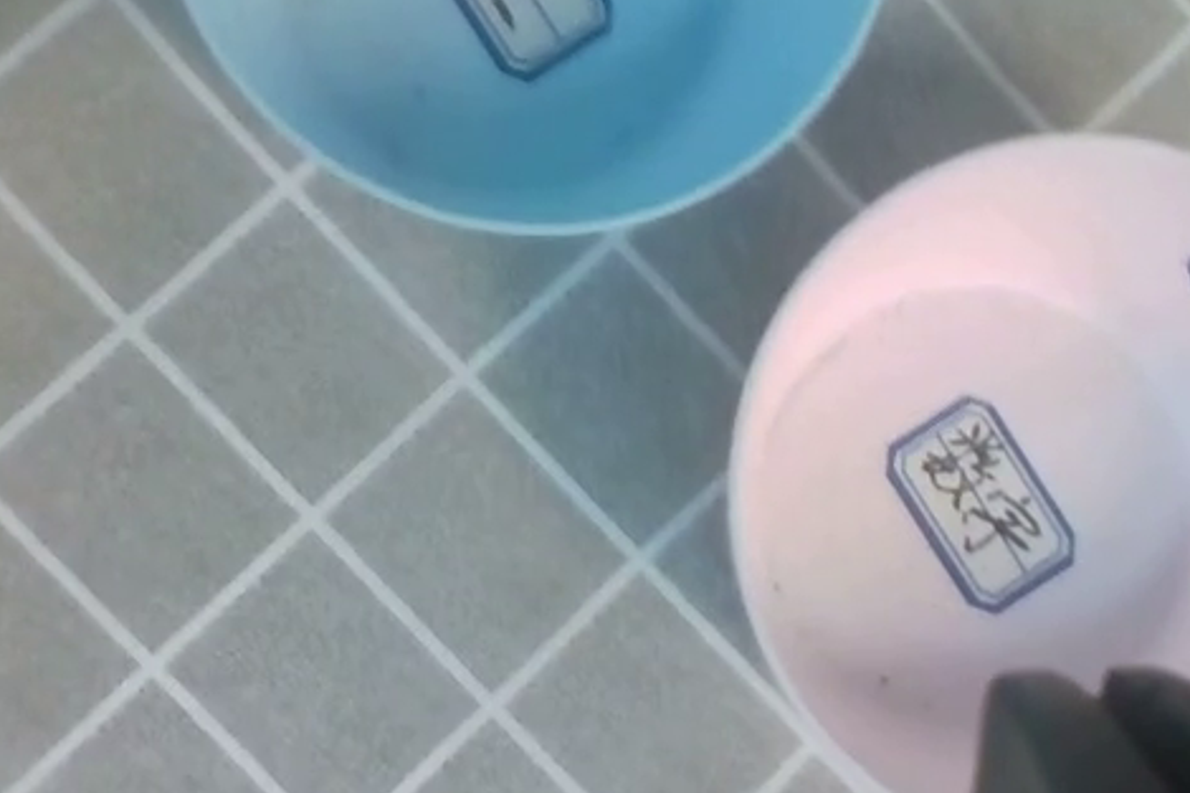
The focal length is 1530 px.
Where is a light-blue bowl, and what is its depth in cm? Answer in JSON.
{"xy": [505, 46], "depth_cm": 28.5}
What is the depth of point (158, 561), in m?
0.273
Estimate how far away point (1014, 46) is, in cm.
30.0
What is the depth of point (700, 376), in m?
0.287
